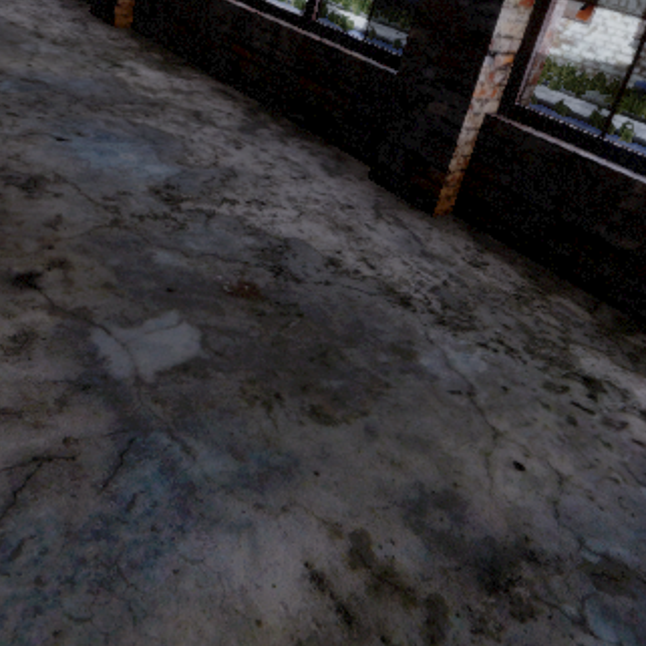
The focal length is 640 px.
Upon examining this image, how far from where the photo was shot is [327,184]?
4088 millimetres

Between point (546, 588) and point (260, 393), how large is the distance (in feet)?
3.40

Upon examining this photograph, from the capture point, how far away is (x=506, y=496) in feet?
7.19

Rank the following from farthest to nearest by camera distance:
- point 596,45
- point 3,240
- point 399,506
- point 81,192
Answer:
point 596,45
point 81,192
point 3,240
point 399,506

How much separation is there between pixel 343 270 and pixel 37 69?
318cm

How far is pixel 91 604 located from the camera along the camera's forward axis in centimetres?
161

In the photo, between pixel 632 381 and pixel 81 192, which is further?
pixel 81 192

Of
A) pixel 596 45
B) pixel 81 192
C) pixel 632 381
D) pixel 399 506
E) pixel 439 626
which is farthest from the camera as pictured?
pixel 596 45

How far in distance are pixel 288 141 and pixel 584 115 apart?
12.4m

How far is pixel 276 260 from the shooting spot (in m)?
3.10

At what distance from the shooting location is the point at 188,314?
258 cm

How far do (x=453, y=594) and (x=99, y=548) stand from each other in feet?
3.01

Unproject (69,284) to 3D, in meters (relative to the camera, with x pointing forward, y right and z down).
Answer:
(2.56, -0.99, -0.17)

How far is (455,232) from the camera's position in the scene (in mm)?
3920

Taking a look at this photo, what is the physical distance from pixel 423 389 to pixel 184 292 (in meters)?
1.04

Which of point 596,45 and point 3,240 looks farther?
point 596,45

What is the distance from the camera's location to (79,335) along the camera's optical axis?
233cm

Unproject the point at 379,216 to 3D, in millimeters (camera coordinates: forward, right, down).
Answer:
(3849, 344, -666)

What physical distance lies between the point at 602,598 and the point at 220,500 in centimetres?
110

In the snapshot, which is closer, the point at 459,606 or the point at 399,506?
the point at 459,606

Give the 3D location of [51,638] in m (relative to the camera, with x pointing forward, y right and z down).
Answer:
(1.53, -0.58, 0.65)

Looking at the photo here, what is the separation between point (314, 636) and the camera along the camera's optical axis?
5.49 feet

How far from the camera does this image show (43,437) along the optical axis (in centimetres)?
194
